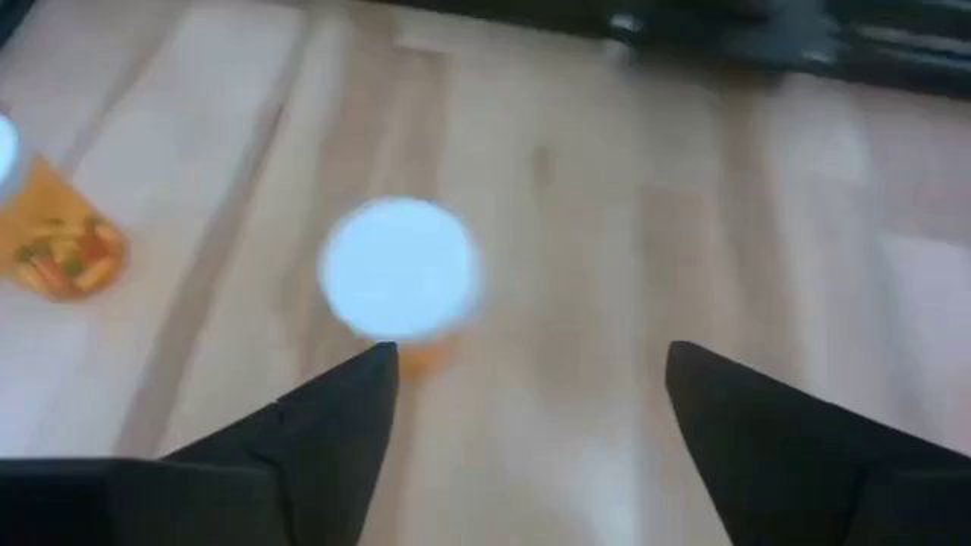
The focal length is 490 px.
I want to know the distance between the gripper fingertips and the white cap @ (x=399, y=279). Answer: Looks like 52 mm.
